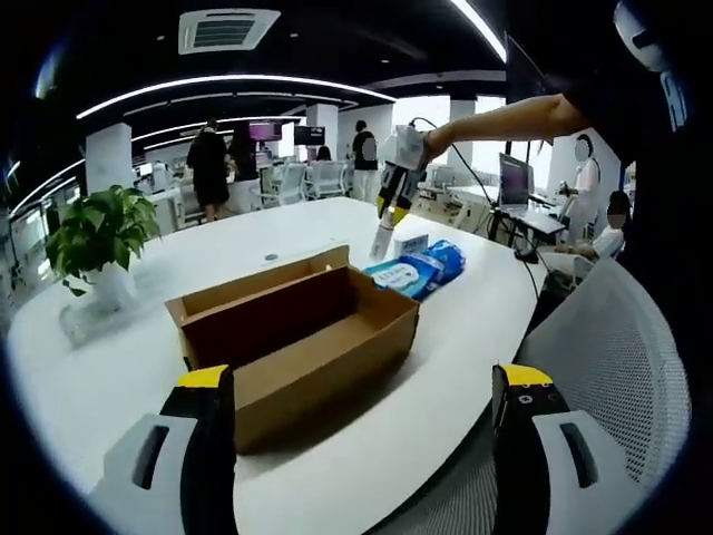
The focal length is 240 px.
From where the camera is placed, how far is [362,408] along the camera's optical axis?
0.255 metres

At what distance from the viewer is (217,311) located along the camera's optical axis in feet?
0.867

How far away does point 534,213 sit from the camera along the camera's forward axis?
2.988 ft

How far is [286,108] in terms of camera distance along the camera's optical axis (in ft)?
18.799

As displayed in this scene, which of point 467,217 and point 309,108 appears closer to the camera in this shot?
point 467,217

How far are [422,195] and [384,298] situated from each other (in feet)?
16.192

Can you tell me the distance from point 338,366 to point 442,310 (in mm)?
282

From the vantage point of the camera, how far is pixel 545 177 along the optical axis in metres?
3.260

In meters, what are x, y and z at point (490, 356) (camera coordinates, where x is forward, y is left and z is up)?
(0.327, -0.206, -0.148)

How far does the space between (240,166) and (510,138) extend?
9.405ft

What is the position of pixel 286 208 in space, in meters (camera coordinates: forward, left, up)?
(1.126, 0.398, 0.288)

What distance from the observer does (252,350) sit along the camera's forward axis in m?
0.308

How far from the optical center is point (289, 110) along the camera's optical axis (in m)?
5.970

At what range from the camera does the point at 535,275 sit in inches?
22.71

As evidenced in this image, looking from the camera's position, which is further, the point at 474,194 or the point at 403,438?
the point at 474,194

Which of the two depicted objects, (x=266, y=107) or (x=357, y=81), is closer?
(x=357, y=81)

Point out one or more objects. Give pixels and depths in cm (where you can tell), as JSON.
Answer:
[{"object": "white counter", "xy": [134, 368]}, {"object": "blue wipes pack", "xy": [418, 268], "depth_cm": 51.7}, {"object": "shoe box", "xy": [299, 340], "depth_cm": 35.1}, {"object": "potted plant", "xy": [100, 240]}]

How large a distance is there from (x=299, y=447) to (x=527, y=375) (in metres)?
0.243
